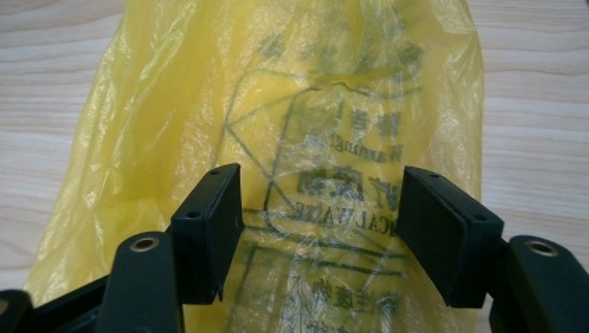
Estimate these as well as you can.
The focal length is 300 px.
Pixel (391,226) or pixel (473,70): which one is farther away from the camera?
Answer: Pixel (473,70).
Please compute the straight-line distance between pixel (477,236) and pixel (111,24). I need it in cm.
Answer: Approx. 17.8 cm.
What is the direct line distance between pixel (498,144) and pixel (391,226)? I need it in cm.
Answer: Approx. 6.7 cm.
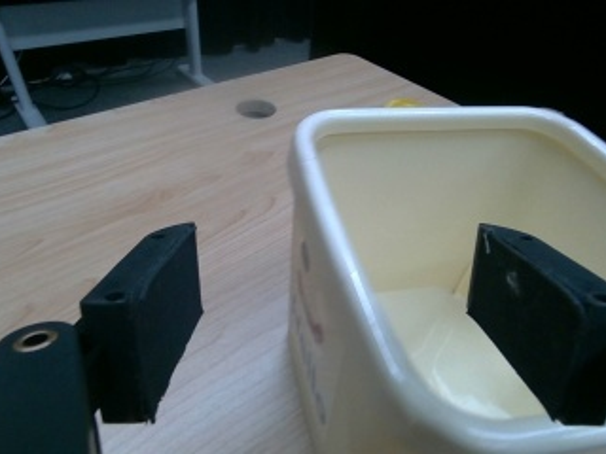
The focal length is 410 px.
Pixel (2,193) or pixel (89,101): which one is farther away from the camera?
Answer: Pixel (89,101).
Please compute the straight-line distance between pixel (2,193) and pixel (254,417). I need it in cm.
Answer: Approx. 29.3 cm.
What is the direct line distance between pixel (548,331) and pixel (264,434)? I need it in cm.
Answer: Approx. 19.7 cm.
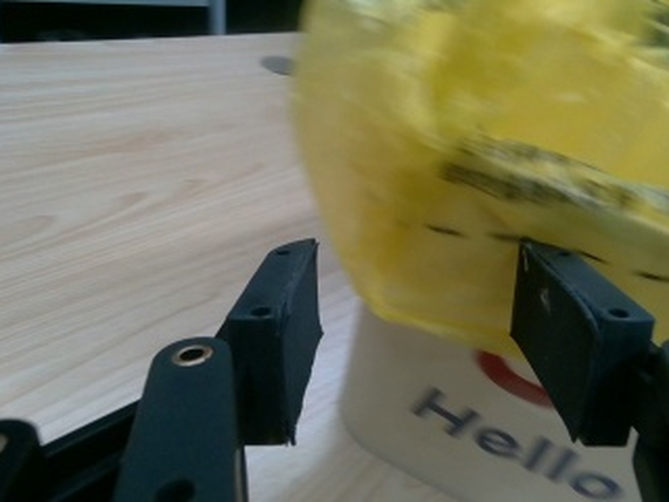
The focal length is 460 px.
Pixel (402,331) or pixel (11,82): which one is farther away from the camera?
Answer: Pixel (11,82).
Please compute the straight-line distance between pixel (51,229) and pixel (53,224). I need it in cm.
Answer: Approx. 0.4 cm.
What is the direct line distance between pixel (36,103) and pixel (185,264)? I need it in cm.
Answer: Approx. 19.6 cm.
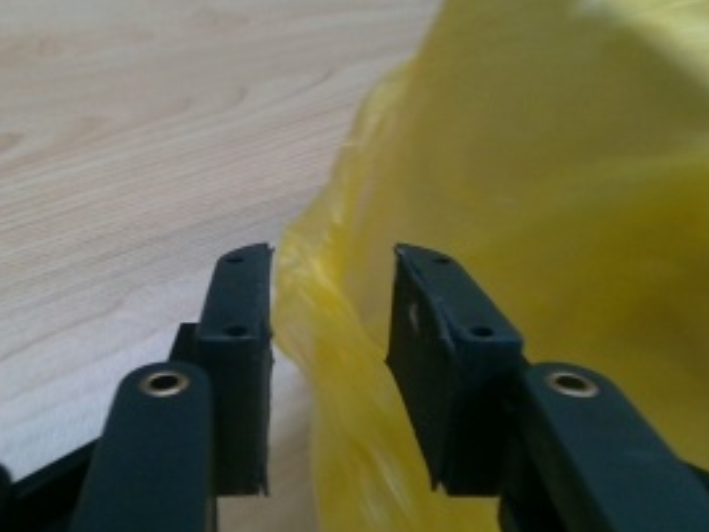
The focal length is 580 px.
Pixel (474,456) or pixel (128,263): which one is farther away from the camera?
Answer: Pixel (128,263).
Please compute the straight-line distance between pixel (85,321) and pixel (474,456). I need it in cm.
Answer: Approx. 14.5 cm.
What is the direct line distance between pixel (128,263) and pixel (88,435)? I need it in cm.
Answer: Approx. 6.6 cm.
